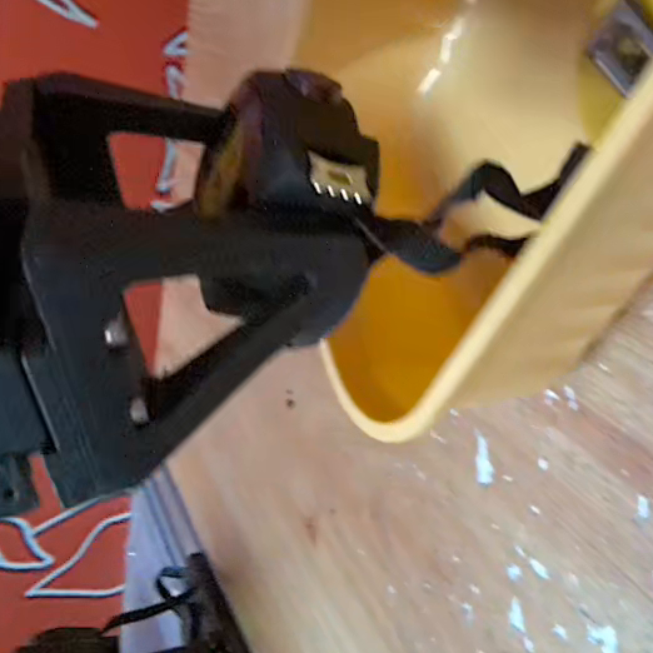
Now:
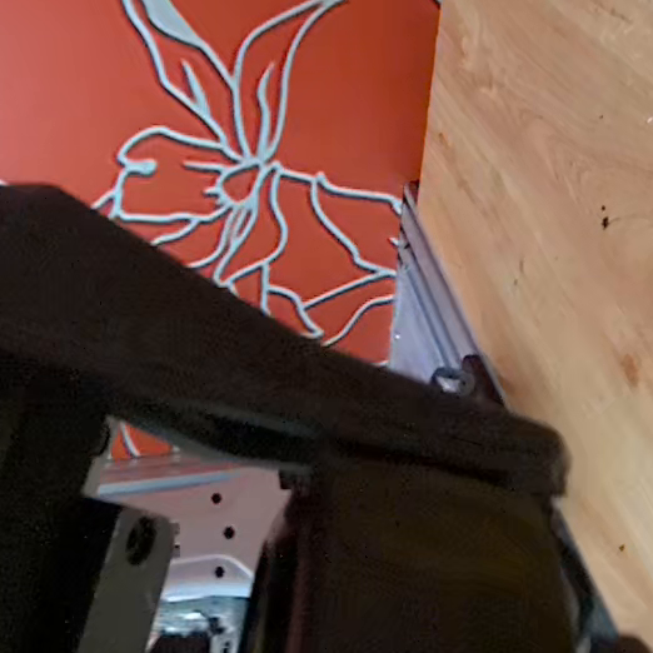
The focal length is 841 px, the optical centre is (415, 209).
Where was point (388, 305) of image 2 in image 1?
[124, 523]
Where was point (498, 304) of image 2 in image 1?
[217, 499]
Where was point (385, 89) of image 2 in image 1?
hidden
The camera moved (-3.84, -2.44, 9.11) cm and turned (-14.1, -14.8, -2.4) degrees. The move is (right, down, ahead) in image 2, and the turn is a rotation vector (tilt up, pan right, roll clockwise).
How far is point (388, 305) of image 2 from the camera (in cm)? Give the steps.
In image 1: (124, 523)
Lens distortion: small, but non-square pixels can throw off triangulation
Depth: about 84.2 cm
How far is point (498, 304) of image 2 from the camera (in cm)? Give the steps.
In image 1: (217, 499)
Lens distortion: small, but non-square pixels can throw off triangulation
Depth: about 55.5 cm
